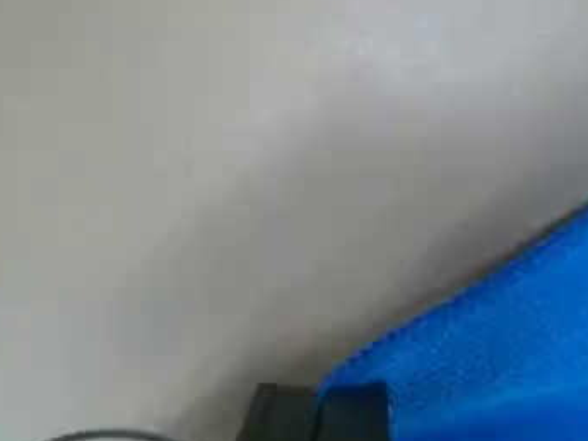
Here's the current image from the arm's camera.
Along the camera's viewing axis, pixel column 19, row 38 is 241 millimetres out.
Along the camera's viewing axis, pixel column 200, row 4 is 227 millimetres out.
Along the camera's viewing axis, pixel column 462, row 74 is 213 millimetres out.
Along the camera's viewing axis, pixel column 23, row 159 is 246 millimetres out.
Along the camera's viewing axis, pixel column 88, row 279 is 247 millimetres out.
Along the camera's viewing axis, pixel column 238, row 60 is 227 millimetres out.
